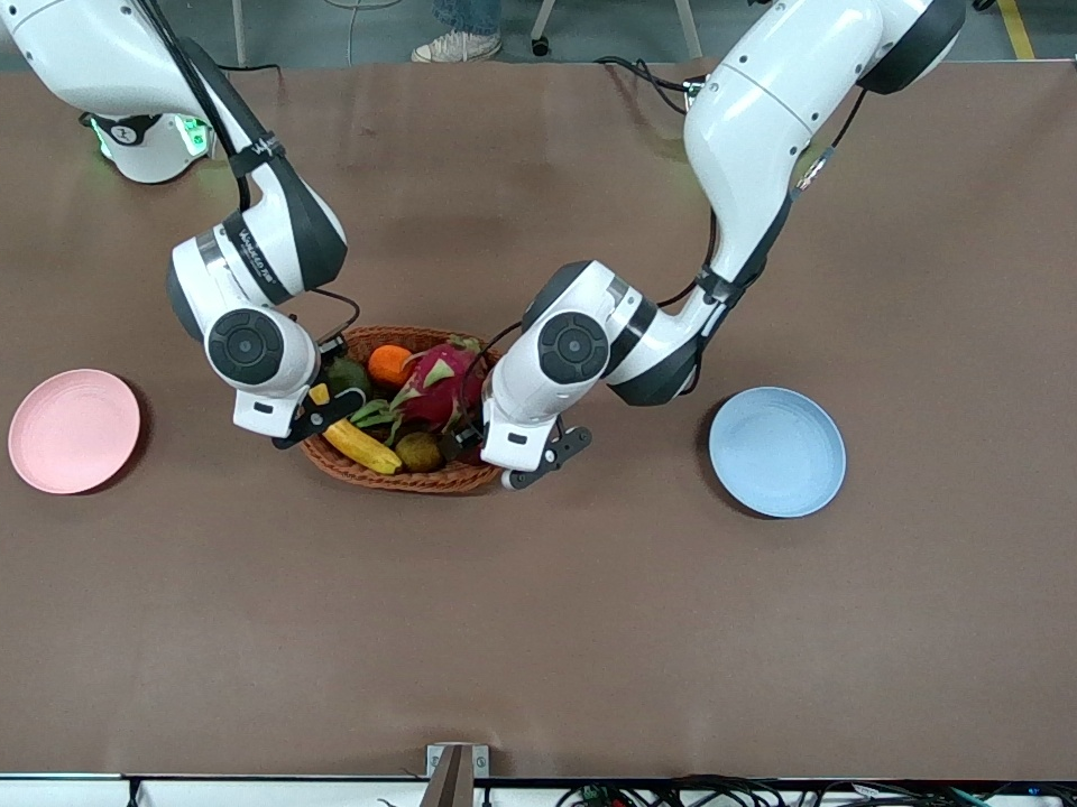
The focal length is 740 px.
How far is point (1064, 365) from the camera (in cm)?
114.6
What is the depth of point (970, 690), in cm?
98.0
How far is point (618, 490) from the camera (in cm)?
108.5
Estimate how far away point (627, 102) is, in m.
1.343
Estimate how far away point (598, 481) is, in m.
1.093
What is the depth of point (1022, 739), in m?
0.963
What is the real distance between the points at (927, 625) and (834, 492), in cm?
21.1
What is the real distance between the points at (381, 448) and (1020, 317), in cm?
103.7
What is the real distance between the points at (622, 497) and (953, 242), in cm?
72.6
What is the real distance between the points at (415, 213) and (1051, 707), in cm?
114.9
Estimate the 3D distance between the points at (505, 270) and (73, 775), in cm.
95.1
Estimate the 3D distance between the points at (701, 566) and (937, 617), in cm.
32.4
